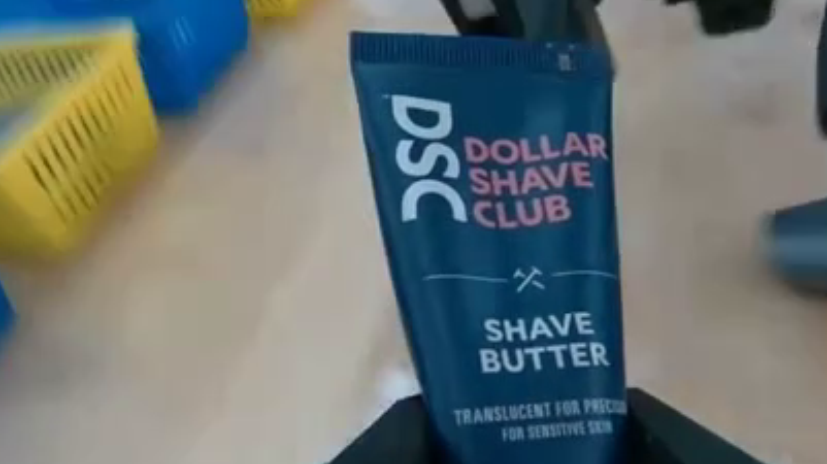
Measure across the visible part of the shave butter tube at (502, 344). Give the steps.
True size ≈ 2.8 cm
Edge pixels: (412, 351), (622, 337)
Apparent size = √((622 - 412)² + (351 - 337)²) = 210 px
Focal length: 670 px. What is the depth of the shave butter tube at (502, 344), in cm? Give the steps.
Depth = focal length · true size / apparent size = 670 · 2.8 / 210 = 8.9 cm
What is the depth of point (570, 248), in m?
0.086
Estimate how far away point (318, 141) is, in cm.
32.5
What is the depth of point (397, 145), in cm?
8.4
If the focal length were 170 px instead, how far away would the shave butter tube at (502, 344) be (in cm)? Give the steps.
Depth = focal length · true size / apparent size = 170 · 2.8 / 210 = 2.3 cm
